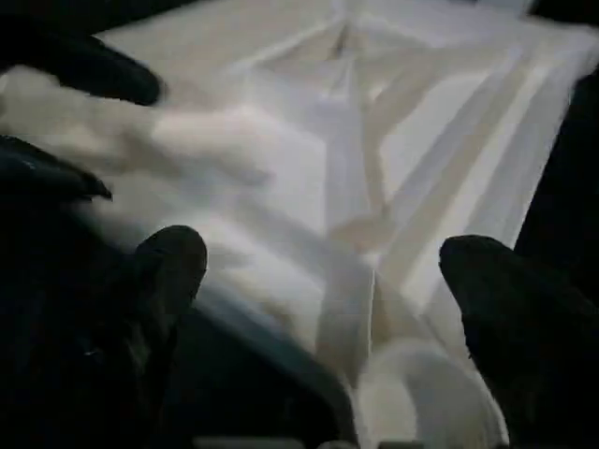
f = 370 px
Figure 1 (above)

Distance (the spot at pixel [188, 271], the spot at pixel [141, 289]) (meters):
0.019
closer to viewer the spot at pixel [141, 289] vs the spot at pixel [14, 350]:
spot at pixel [141, 289]
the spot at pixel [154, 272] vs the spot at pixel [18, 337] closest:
spot at pixel [154, 272]
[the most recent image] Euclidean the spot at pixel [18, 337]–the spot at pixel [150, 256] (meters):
0.185
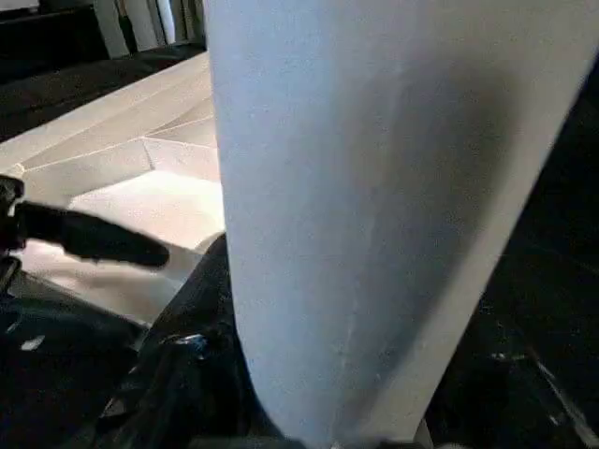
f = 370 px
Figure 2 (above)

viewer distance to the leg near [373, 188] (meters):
0.044
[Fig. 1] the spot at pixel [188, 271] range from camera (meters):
0.090
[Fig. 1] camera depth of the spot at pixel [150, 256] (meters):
0.080
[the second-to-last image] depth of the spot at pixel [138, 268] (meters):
0.076
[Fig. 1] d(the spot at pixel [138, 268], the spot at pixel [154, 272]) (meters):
0.004
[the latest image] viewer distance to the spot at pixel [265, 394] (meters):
0.073
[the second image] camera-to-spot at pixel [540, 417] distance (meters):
0.061
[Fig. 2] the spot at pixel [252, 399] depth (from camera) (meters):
0.078
